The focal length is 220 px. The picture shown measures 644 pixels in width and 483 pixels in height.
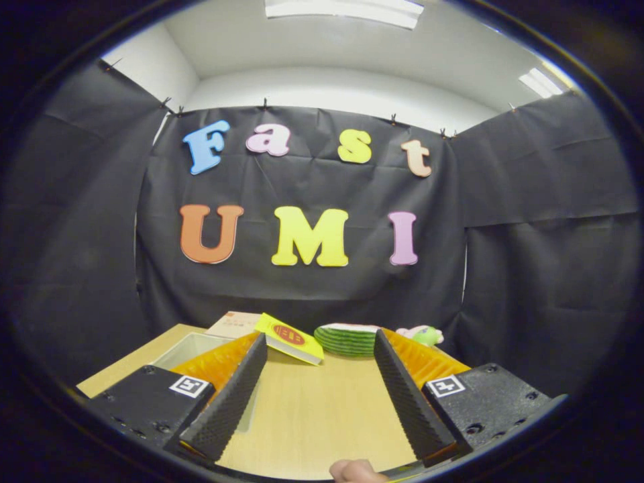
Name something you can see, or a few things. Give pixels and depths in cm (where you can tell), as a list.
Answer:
- small plush toy (420, 333): 68.8 cm
- yellow box (290, 338): 66.1 cm
- green striped plate (346, 339): 68.4 cm
- clear storage box (190, 350)
- pale wooden table (314, 408): 38.6 cm

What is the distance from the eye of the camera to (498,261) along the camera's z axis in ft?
2.93

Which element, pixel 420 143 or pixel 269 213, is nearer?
pixel 269 213

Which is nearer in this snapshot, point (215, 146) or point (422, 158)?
point (215, 146)

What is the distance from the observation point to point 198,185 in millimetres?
934

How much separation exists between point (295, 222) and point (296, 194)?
0.15 metres

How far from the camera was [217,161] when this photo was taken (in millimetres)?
955

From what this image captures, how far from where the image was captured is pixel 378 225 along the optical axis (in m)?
1.06

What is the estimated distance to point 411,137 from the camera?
3.756 ft

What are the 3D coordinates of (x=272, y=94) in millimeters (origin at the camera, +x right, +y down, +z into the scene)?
(-305, -1056, 1057)

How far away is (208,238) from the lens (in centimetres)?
91.8

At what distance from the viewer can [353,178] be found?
1055 millimetres

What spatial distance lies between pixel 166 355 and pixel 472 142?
1780 mm

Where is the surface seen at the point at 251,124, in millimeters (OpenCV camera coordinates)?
(-378, -734, 996)

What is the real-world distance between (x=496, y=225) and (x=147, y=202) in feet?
5.98

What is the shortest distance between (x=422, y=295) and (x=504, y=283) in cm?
47.8

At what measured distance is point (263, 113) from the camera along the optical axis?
1013mm

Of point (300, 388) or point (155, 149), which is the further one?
point (155, 149)
